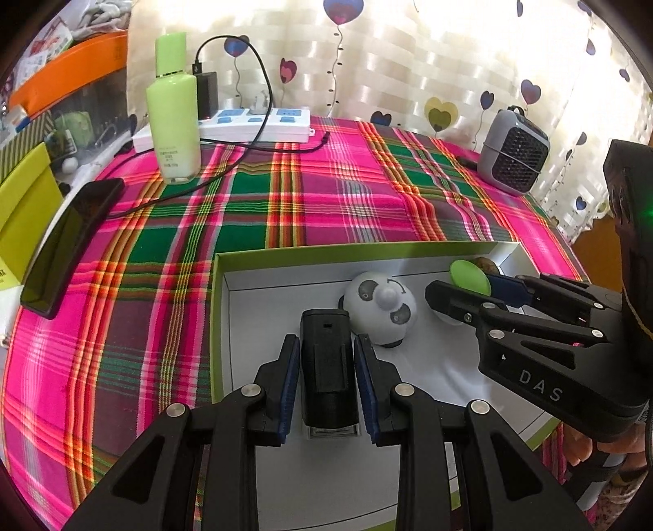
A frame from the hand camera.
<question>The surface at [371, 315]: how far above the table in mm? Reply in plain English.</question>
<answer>It's 17 millimetres up.</answer>
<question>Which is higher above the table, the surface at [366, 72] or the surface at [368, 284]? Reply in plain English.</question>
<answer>The surface at [366, 72] is higher.</answer>
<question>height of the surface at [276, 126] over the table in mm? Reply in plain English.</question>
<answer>It's 21 millimetres up.</answer>
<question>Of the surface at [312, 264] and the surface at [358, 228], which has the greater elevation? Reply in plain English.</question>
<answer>It's the surface at [312, 264].</answer>
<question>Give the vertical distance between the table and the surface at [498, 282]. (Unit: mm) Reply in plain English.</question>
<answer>Its height is 36 millimetres.</answer>
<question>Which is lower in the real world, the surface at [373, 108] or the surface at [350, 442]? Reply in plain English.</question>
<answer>The surface at [350, 442] is lower.</answer>
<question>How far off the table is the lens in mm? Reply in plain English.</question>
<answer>It's 134 millimetres up.</answer>
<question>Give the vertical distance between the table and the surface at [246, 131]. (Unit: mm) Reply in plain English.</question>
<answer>Its height is 16 millimetres.</answer>
